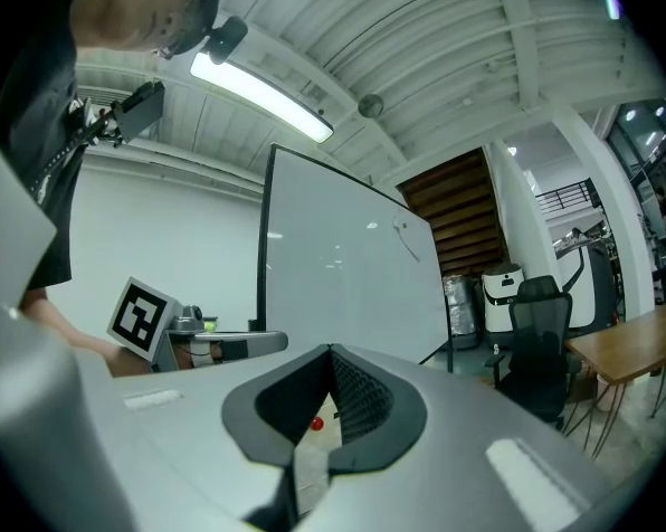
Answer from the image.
[request] Report the depth value at the point at (428, 125).
a. 0.9 metres
b. 2.0 metres
c. 1.3 metres
[reply] c
[request] does the point at (372, 115) sit closer to the lens than the point at (340, 155) does
a. Yes
b. No
[reply] a
[request] Is the camera more than 0.3 metres away from the point at (186, 320)?
a. No
b. Yes
[reply] a
[request] Who's farther from the camera here, the point at (467, 209) or the point at (192, 149)?
a. the point at (192, 149)
b. the point at (467, 209)
[reply] b
[request] What's the distance from my viewpoint to the point at (455, 221)?
a. 2.2 metres
b. 4.9 metres
[reply] a
